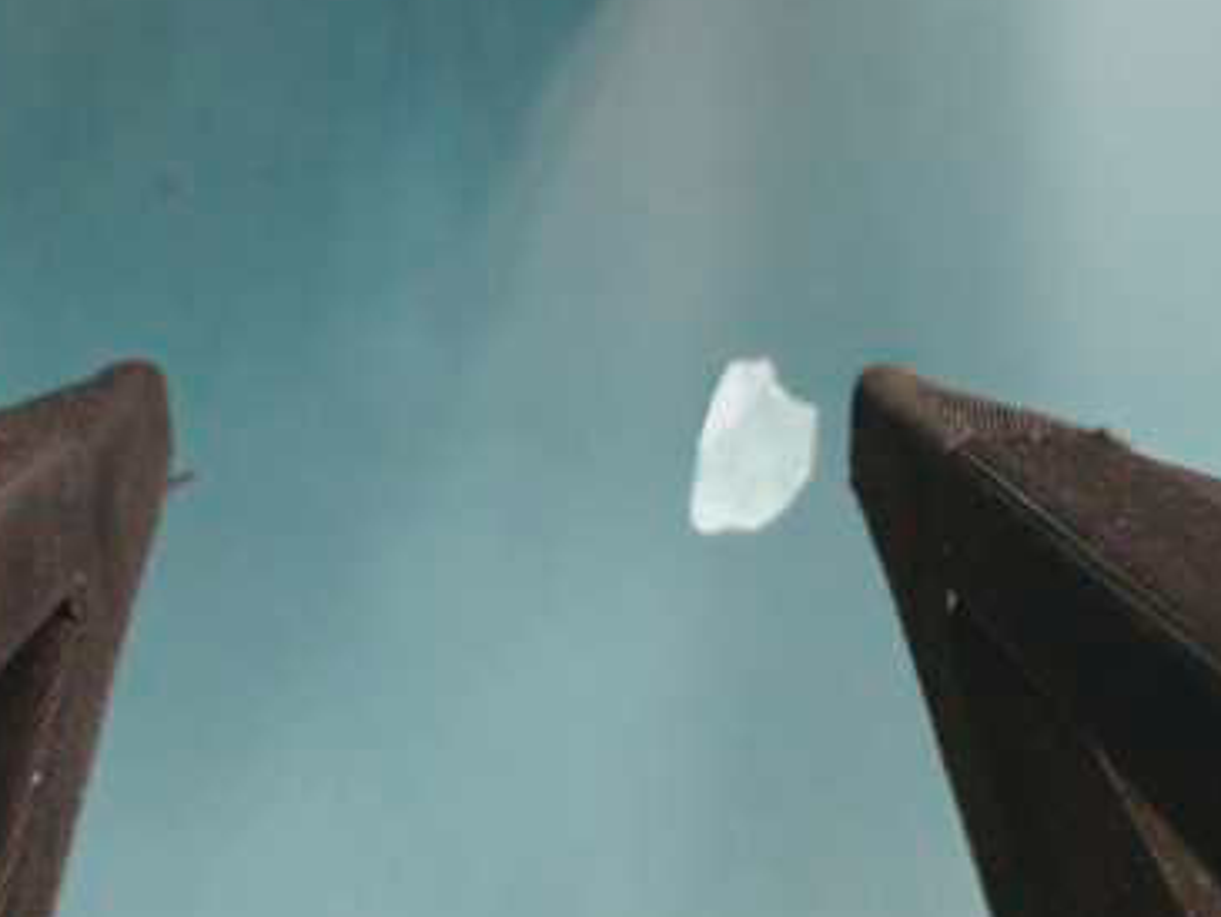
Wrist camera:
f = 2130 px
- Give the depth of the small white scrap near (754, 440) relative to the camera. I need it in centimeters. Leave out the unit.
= 22.4
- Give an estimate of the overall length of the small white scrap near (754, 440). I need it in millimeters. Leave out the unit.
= 18
